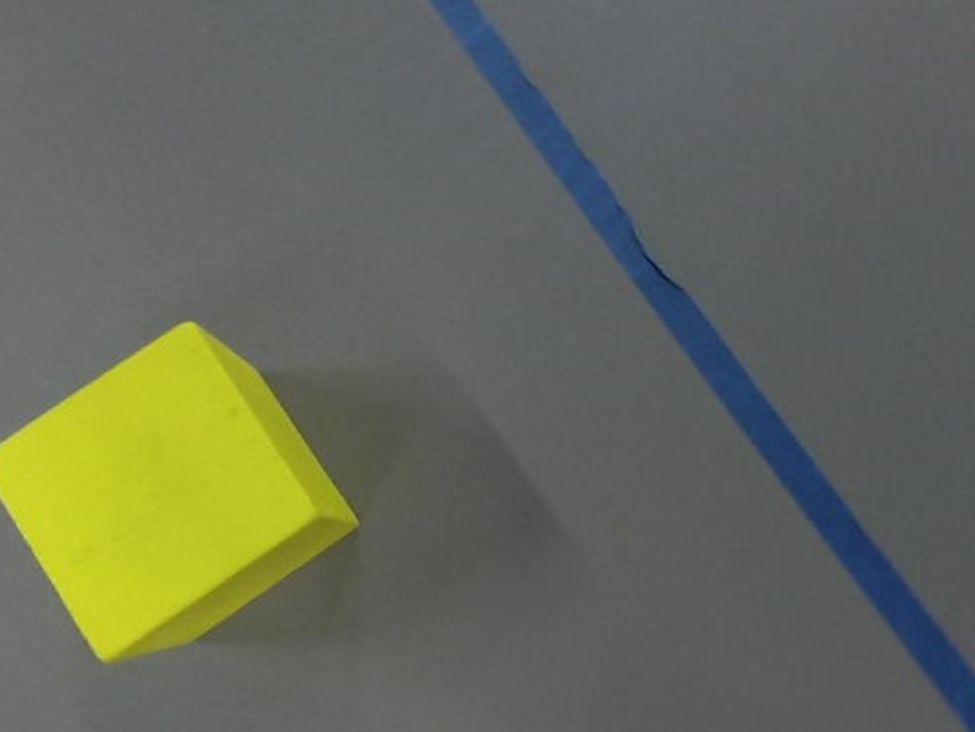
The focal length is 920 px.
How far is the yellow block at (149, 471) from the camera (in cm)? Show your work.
Real size: about 6.0 cm
Edge pixels: (90, 382), (239, 606)
Apparent size = sqrt((239 - 90)^2 + (606 - 382)^2) = 269 px
Distance from the camera = focal length * real size / apparent size = 920 * 6.0 / 269 = 20.5 cm
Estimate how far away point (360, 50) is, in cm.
25.0
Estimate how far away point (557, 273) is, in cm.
24.3
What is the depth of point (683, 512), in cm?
23.6
